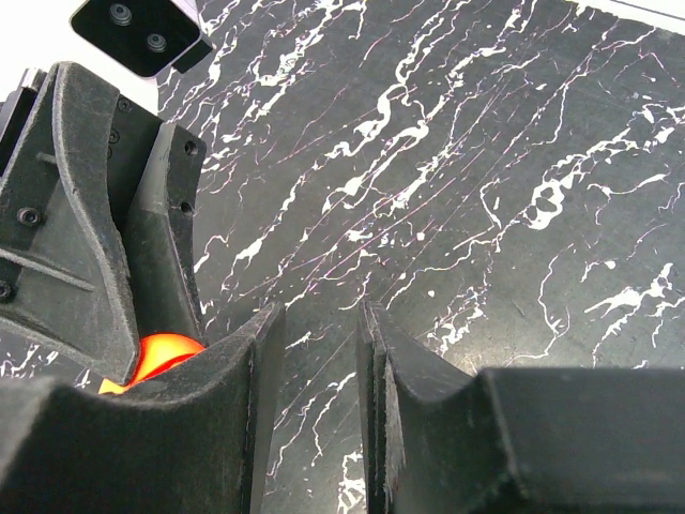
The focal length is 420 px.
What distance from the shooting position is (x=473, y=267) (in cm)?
32.2

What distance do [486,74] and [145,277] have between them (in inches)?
13.35

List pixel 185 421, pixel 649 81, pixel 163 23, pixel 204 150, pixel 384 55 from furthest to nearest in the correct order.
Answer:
pixel 384 55
pixel 649 81
pixel 204 150
pixel 163 23
pixel 185 421

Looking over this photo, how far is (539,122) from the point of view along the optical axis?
1.130 feet

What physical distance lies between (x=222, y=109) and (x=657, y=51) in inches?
16.00

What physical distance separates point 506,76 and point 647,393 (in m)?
0.395

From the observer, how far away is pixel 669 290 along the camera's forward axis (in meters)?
0.277

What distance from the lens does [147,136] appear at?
0.643 ft

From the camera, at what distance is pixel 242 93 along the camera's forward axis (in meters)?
0.461

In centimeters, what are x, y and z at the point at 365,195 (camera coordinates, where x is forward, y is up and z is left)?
(37.2, 5.8, -2.0)

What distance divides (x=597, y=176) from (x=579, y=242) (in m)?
0.056

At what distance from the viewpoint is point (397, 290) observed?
0.335 metres

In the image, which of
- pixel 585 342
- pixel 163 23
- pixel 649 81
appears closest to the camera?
pixel 163 23

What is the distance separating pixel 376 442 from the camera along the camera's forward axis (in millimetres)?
89

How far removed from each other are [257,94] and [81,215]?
35.0cm

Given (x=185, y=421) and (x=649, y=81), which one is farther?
(x=649, y=81)

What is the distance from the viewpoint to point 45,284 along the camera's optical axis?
0.155m

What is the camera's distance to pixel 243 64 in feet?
1.563

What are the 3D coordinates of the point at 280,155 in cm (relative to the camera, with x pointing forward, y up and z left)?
(41.5, 10.4, 6.1)

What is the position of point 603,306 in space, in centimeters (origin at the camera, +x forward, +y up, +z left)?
(28.6, -3.1, -17.8)

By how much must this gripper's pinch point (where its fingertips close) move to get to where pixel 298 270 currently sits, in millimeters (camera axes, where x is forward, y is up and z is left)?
(218, 9, 31)

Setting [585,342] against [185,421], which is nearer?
[185,421]

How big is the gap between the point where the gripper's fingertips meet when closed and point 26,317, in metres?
0.108

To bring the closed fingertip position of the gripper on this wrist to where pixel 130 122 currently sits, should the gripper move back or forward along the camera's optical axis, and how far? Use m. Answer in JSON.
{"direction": "forward", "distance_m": 0.038}

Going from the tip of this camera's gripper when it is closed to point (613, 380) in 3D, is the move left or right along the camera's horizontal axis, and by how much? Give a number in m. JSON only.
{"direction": "right", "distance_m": 0.030}

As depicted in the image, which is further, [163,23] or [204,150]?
[204,150]

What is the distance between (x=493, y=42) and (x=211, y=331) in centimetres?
36.8
